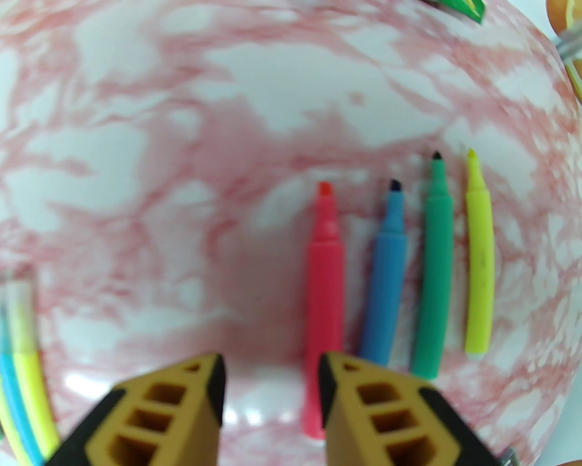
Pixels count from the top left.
Query: If this image were projected onto a thin screen and watched from in front of the screen, would the yellow pen at (479, 212) appear to the right or left of the blue pen at (388, 265)?
Result: right
Query: To reach the blue pen at (388, 265) starting at the yellow pen at (479, 212), which would be the wrong way to move in the image, right or left?
Result: right
